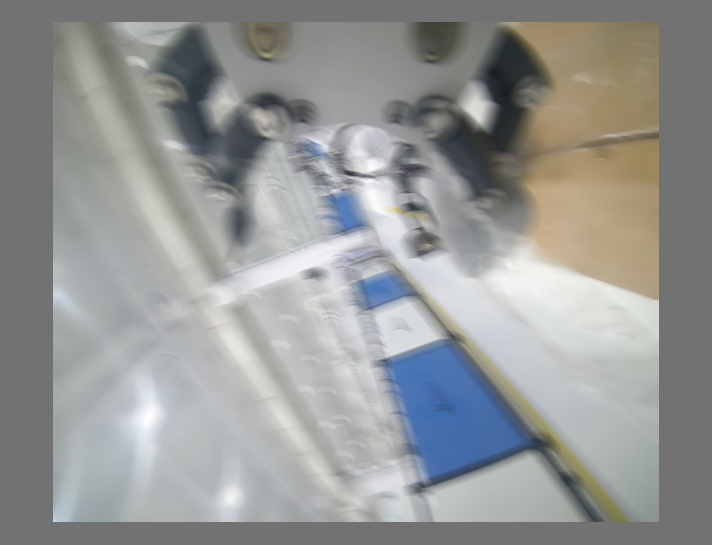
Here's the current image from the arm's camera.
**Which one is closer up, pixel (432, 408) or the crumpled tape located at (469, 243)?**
the crumpled tape located at (469, 243)

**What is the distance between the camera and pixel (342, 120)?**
0.2 feet

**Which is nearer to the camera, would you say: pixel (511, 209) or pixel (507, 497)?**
pixel (511, 209)

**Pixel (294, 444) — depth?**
19.8 feet

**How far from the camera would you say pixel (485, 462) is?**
5.6 feet

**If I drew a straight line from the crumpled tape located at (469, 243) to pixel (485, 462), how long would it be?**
8.1 feet

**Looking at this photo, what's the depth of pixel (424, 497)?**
5.3 feet

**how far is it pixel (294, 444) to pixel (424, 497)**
18.8 feet

